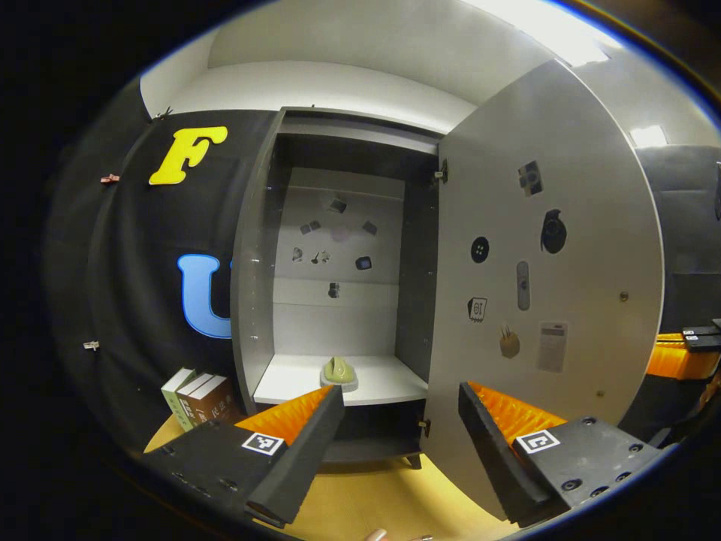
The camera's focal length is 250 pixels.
**Question:** Tell me the distance from the viewpoint to pixel (463, 167). Measure in meters.
**Answer:** 0.359 meters

**Question:** Which sits closer to the camera, pixel (448, 321) or pixel (528, 305), in this frame?
**Answer:** Pixel (528, 305)

**Question:** Need the farther of pixel (261, 304) and pixel (397, 305) from the camera.
**Answer:** Pixel (397, 305)

**Question:** Would you say pixel (329, 225) sits under 1 meter away from the camera? Answer yes or no.
**Answer:** Yes

**Question:** In three-dimensional space, how far apart are pixel (329, 225) and pixel (319, 367) (meters)?
**Answer:** 0.442 meters

